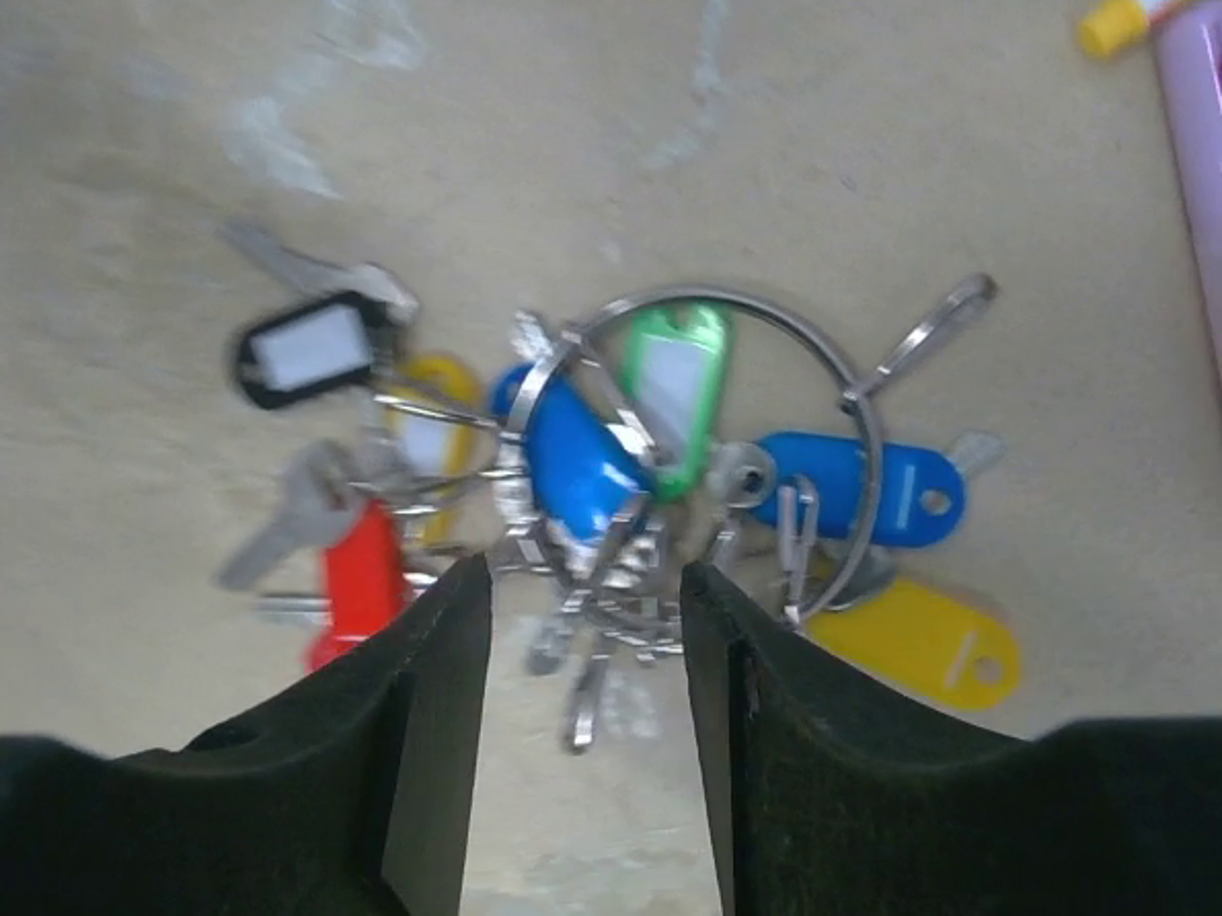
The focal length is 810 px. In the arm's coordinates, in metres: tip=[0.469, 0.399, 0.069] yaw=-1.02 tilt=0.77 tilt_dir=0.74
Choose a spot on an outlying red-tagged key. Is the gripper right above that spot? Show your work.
Outlying red-tagged key: at (368, 590)
Where the gripper would land: (606, 521)
Offset right in the picture ≈ -0.062 m
Offset up in the picture ≈ -0.021 m
Picture right, in the arm's axes = (cos(yaw), sin(yaw)) = (cos(-1.02), sin(-1.02)) = (0.523, -0.852)
Picture up, in the arm's axes = (-sin(yaw), cos(yaw)) = (0.852, 0.523)
Move = offset right × picture right + offset up × picture up = -0.062 × (0.523, -0.852) + (-0.021) × (0.852, 0.523) = (-0.050, 0.042) m
Goal = tip + move = (0.469, 0.399) + (-0.050, 0.042) = (0.419, 0.441) m
Distance to move = √((-0.050)² + 0.042²) = 0.065 m
Lined up (within 0.02 m)? 0.065 ≥ 0.02, so no
